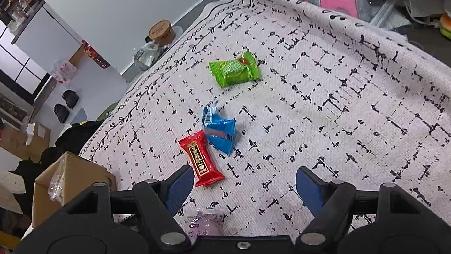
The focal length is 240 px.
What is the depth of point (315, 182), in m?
0.104
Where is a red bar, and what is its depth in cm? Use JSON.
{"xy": [201, 158], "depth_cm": 26.2}
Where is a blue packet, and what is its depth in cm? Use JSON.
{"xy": [220, 131], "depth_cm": 25.9}
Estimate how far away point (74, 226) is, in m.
0.051
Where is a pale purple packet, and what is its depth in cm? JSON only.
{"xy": [205, 223], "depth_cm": 22.0}
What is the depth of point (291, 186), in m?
0.221
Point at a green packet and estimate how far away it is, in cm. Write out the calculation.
Pixel: (234, 68)
Opposite edges: (214, 77), (257, 64)
Size in pixels = √((257 - 214)² + (77 - 64)²) = 45 px
Physical size ≈ 5.7 cm
Distance = focal length × physical size / size in pixels = 240 × 5.7 / 45 = 30.4 cm
